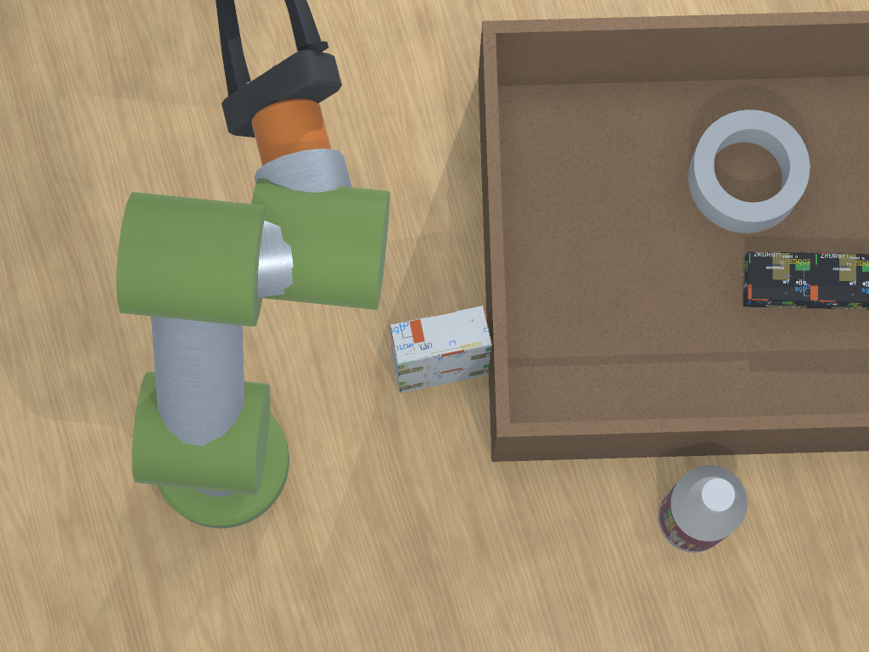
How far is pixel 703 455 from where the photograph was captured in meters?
2.16

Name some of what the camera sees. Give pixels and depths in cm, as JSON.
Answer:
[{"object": "box", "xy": [440, 349], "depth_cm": 201.2}]

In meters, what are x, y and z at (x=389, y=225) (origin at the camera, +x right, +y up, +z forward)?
(-0.045, 0.102, 2.204)

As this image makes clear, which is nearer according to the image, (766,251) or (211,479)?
(211,479)

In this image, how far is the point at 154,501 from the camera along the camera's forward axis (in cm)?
214.9

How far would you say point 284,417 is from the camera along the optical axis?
2.17 meters

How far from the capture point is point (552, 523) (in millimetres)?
2146

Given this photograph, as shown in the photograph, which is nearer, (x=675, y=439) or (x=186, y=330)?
(x=186, y=330)

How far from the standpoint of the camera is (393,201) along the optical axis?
220.9 cm

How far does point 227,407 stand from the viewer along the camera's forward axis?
1.89 meters

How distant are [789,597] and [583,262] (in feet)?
1.28

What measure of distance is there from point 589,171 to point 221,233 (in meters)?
0.58

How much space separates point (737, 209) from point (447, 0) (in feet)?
1.23

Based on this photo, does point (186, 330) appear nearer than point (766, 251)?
Yes

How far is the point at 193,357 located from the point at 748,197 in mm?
667

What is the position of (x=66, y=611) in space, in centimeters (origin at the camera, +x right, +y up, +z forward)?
(-36.0, -28.0, 212.8)

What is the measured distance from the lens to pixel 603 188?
7.249 feet

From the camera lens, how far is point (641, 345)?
7.145ft
